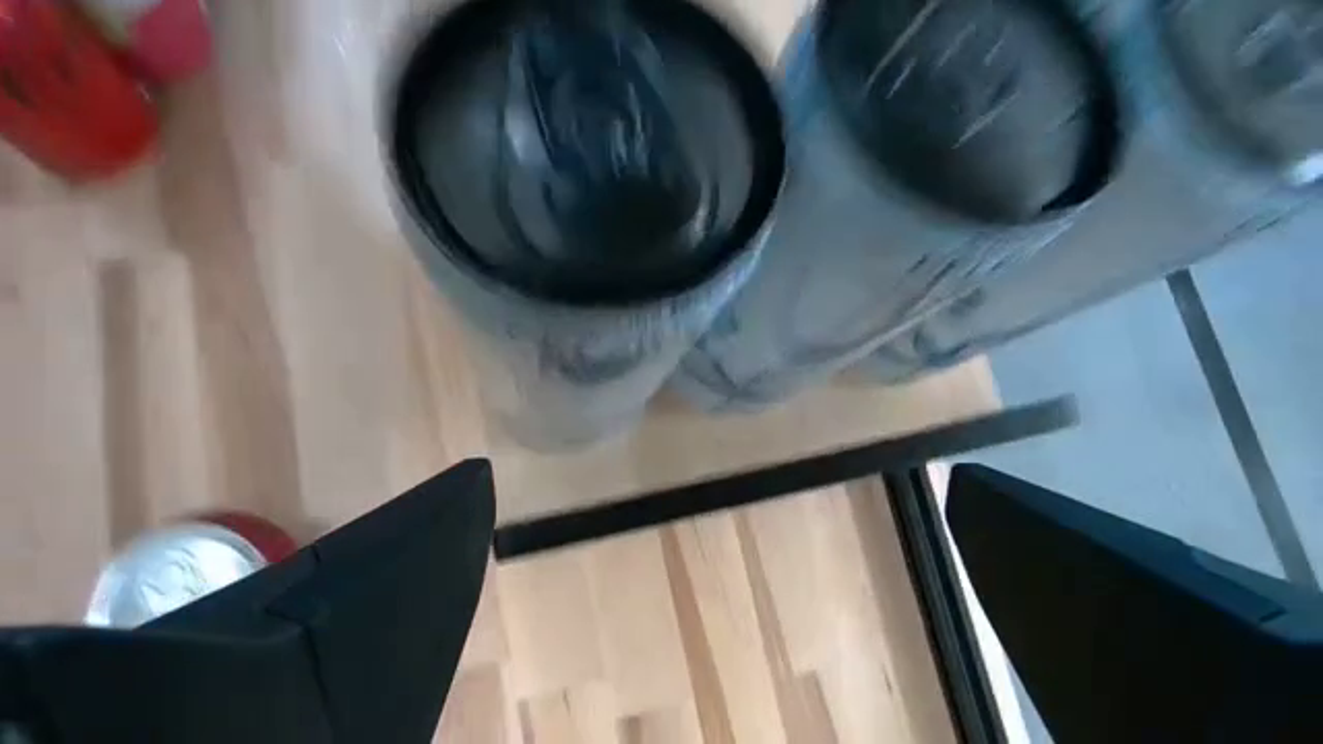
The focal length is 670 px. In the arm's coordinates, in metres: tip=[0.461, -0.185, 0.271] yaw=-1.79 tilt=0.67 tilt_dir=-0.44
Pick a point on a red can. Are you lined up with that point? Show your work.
Red can: pixel (75, 104)
Where the gripper would land if it went straight down: (655, 523)
Gap right in the image: about -0.265 m
Gap up in the image: about 0.196 m
Image right, in the arm's axes = (cos(yaw), sin(yaw)) = (cos(-1.79), sin(-1.79)) = (-0.217, -0.976)
Image up, in the arm's axes = (-sin(yaw), cos(yaw)) = (0.976, -0.217)
Move = gap right * image right + gap up * image up = -0.265 * (-0.217, -0.976) + 0.196 * (0.976, -0.217) = (0.249, 0.216) m
New position = tip + move = (0.461, -0.185) + (0.249, 0.216) = (0.710, 0.031) m
Distance to move = sqrt(0.249^2 + 0.216^2) = 0.330 m
Lined up (within 0.02 m)? 0.330 >= 0.02, so no
